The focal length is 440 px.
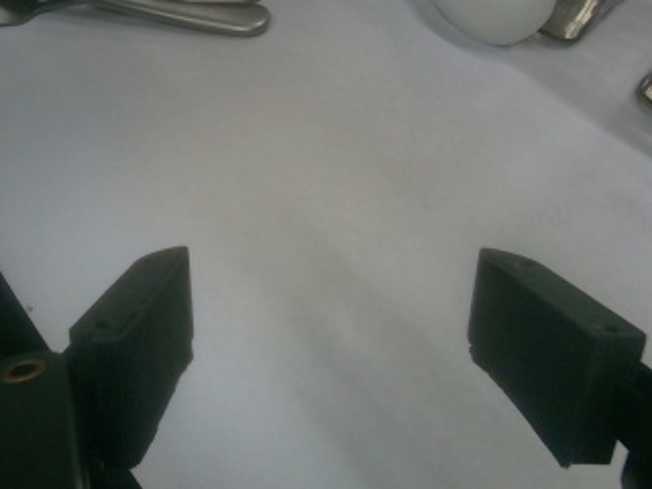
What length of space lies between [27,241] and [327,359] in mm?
143

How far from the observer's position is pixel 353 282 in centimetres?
18.1

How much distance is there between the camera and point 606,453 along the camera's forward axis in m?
0.074

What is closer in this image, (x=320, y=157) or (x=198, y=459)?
(x=198, y=459)

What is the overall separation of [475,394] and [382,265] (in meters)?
0.058

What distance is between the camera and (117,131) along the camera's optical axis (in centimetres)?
21.1

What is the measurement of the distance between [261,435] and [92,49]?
0.216 meters

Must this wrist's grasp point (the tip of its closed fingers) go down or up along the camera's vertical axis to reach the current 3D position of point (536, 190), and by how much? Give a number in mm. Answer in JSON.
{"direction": "up", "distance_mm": 30}

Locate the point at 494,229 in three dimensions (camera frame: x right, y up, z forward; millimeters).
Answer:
(69, 6, 189)

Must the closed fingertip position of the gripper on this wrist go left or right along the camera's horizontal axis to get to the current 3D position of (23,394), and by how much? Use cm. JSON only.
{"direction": "left", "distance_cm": 4.0}

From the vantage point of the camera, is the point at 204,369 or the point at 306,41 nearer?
the point at 204,369

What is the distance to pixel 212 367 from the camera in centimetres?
16.8

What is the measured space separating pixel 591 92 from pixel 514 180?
61 mm

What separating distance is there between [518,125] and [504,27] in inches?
1.95

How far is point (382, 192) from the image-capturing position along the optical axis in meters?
0.196

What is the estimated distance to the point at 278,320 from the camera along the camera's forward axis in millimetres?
175

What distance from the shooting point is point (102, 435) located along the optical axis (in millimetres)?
65

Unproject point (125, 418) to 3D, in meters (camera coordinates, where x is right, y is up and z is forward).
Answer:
(-0.031, -0.027, 0.065)

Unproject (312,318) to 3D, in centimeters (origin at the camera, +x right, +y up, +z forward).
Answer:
(-0.6, -2.9, 17.6)

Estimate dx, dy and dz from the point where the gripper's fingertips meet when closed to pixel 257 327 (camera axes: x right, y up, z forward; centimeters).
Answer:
(-2.7, -2.6, 6.1)

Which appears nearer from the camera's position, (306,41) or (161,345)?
(161,345)

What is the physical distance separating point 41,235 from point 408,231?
0.533 feet

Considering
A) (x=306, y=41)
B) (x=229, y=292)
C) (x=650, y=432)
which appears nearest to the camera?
(x=650, y=432)

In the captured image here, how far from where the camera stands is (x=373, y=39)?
8.99 inches

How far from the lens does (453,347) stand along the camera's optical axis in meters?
0.171

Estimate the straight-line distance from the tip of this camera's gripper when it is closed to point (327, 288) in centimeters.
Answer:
6.8

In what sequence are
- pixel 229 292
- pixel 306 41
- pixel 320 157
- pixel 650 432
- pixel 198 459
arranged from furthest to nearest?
pixel 306 41 > pixel 320 157 > pixel 229 292 > pixel 198 459 > pixel 650 432
